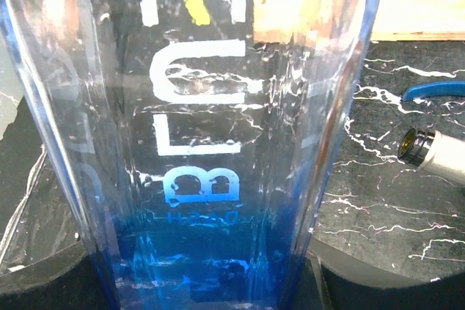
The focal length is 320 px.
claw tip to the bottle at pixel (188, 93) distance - 3.8in.
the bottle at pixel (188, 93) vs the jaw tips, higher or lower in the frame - Higher.
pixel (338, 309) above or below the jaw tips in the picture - Below.
